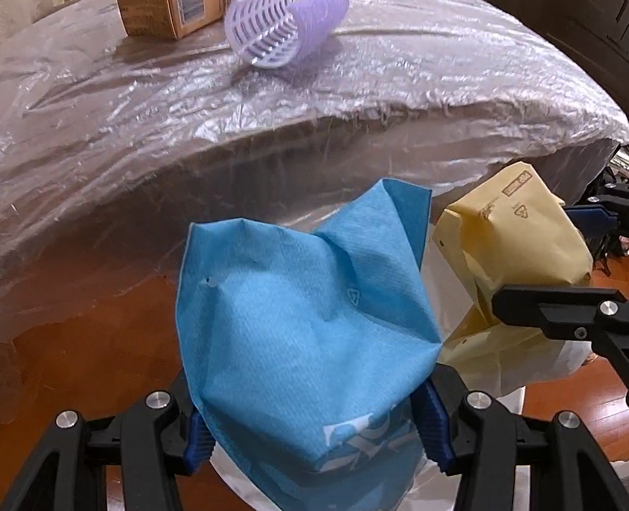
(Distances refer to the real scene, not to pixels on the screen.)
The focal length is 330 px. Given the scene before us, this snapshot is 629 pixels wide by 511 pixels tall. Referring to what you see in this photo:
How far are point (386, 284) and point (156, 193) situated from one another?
80 mm

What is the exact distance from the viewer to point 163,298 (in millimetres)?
922

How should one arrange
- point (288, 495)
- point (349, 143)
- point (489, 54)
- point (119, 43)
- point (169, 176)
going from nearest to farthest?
point (288, 495) < point (169, 176) < point (349, 143) < point (119, 43) < point (489, 54)

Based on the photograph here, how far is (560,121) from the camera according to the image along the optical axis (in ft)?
0.56

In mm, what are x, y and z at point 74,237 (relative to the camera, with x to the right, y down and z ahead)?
(-82, -7, 89)

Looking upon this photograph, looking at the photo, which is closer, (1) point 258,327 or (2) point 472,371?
(1) point 258,327

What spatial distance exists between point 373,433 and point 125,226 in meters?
0.10

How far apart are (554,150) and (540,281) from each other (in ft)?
0.45

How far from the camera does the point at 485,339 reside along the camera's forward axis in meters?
0.12

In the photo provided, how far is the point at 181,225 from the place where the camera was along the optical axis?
0.11m

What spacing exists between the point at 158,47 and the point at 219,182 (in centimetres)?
11.7

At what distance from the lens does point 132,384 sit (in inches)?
30.63

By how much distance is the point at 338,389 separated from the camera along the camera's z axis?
0.07m

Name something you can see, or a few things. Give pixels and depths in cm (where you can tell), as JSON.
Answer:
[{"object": "yellow bag", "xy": [511, 253], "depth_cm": 11.3}, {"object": "crumpled blue bag", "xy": [303, 332], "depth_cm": 7.3}, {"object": "round white bin", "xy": [266, 503]}, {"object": "purple comb-like roller", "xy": [288, 26]}]

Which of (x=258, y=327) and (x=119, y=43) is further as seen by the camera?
(x=119, y=43)

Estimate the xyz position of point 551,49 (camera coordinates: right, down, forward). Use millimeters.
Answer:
(287, -251, 255)

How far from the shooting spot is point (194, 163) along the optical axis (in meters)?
0.10

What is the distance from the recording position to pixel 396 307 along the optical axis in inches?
3.30
